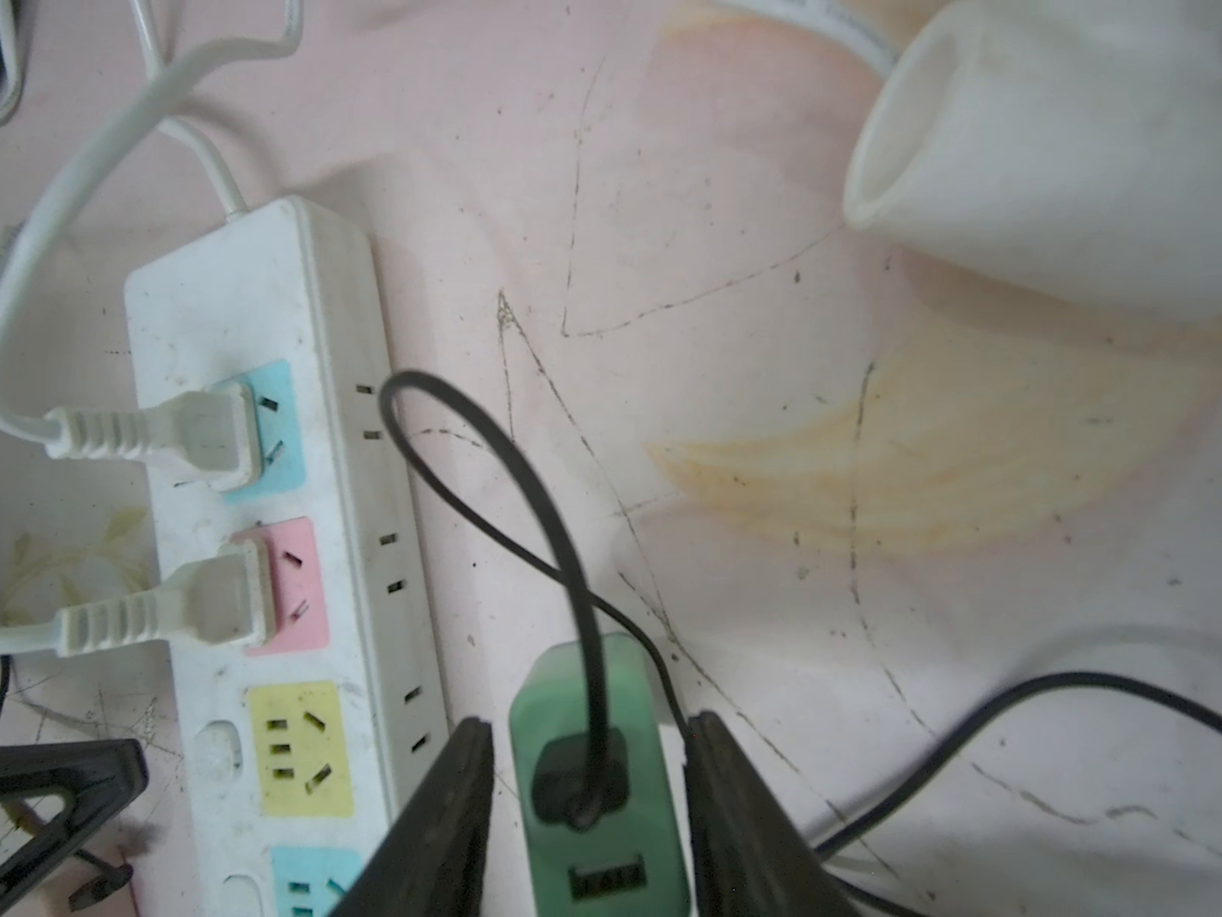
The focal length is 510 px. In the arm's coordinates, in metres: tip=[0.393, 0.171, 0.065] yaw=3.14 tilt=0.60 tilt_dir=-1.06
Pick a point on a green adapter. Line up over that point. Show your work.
Green adapter: at (612, 870)
Where the gripper would land: (585, 746)
Offset right in the image: about 0.010 m
Offset up in the image: about -0.007 m
Image right, in the arm's axes = (cos(yaw), sin(yaw)) = (cos(3.14), sin(3.14)) = (-1.000, 0.002)
Image up, in the arm's axes = (-sin(yaw), cos(yaw)) = (-0.002, -1.000)
Move = offset right * image right + offset up * image up = 0.010 * (-1.000, 0.002) + (-0.007) * (-0.002, -1.000) = (-0.010, 0.007) m
Target = tip + move = (0.393, 0.171) + (-0.010, 0.007) = (0.383, 0.178) m
Distance to move = sqrt((-0.010)^2 + 0.007^2) = 0.012 m
Lined up to begin with (within 0.02 m)? 0.012 < 0.02, so yes
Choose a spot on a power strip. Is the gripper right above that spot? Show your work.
Power strip: at (311, 717)
Where the gripper would land: (585, 746)
Offset right in the image: about -0.088 m
Offset up in the image: about -0.016 m (measured in the arm's xy plane; from this camera angle, the point appears above the landing spot)
Image right, in the arm's axes = (cos(yaw), sin(yaw)) = (cos(3.14), sin(3.14)) = (-1.000, 0.002)
Image up, in the arm's axes = (-sin(yaw), cos(yaw)) = (-0.002, -1.000)
Move = offset right * image right + offset up * image up = -0.088 * (-1.000, 0.002) + (-0.016) * (-0.002, -1.000) = (0.088, 0.016) m
Target = tip + move = (0.393, 0.171) + (0.088, 0.016) = (0.481, 0.187) m
Distance to move = sqrt(0.088^2 + 0.016^2) = 0.089 m
Lined up (within 0.02 m)? 0.089 >= 0.02, so no
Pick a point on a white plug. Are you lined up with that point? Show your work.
White plug: at (195, 437)
Where the gripper would land: (585, 746)
Offset right in the image: about -0.113 m
Offset up in the image: about 0.056 m
Image right, in the arm's axes = (cos(yaw), sin(yaw)) = (cos(3.14), sin(3.14)) = (-1.000, 0.002)
Image up, in the arm's axes = (-sin(yaw), cos(yaw)) = (-0.002, -1.000)
Move = offset right * image right + offset up * image up = -0.113 * (-1.000, 0.002) + 0.056 * (-0.002, -1.000) = (0.113, -0.056) m
Target = tip + move = (0.393, 0.171) + (0.113, -0.056) = (0.506, 0.115) m
Distance to move = sqrt(0.113^2 + (-0.056)^2) = 0.126 m
Lined up (within 0.02 m)? 0.126 >= 0.02, so no
